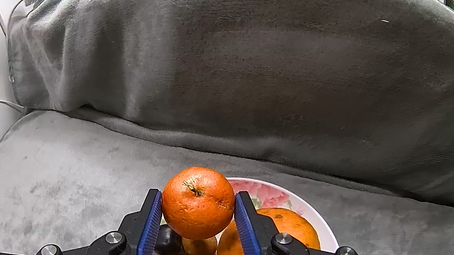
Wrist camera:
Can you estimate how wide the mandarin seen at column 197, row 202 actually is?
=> about 4.0 centimeters
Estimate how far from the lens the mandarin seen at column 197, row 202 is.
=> about 10.6 centimeters
